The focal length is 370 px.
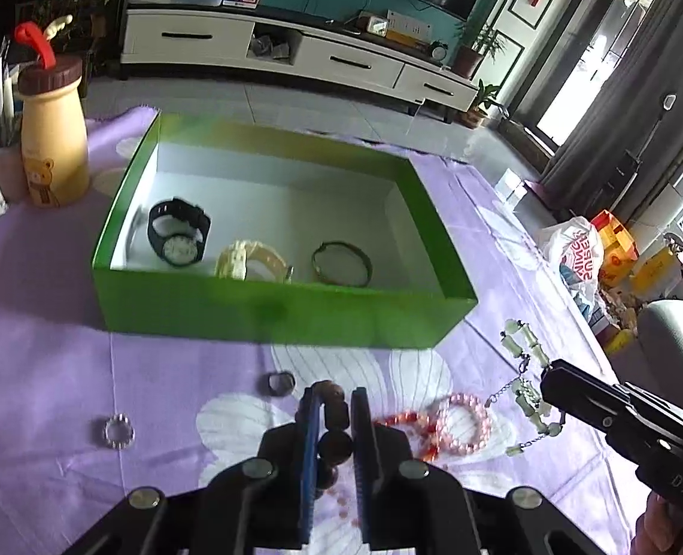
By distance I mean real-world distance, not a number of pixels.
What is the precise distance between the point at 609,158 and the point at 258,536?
2526 millimetres

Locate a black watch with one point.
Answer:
(178, 230)

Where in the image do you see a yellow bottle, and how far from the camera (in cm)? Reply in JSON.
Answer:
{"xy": [52, 134], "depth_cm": 23.0}

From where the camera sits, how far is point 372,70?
5.843ft

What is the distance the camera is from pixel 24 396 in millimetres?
170

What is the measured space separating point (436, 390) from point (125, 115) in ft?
1.60

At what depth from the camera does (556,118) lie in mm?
2508

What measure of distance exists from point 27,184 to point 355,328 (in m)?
0.36

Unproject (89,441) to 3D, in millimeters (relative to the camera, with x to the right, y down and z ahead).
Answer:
(-159, 101, 175)

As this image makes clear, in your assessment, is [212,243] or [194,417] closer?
[194,417]

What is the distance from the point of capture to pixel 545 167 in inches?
87.40

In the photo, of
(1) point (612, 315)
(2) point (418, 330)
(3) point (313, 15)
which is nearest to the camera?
(2) point (418, 330)

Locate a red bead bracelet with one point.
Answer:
(412, 418)

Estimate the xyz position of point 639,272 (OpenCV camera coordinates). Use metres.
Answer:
(1.386, -0.053, 1.300)

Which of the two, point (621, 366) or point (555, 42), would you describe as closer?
point (621, 366)

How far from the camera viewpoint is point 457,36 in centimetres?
195.6

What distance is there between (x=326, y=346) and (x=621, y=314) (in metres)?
1.42

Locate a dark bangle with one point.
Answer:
(340, 263)

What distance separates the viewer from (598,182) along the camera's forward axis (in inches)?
72.64

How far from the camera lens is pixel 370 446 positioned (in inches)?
3.39

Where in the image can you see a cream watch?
(249, 263)

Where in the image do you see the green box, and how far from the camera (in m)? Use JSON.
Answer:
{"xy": [273, 314], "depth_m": 0.243}

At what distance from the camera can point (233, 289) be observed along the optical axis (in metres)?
0.22
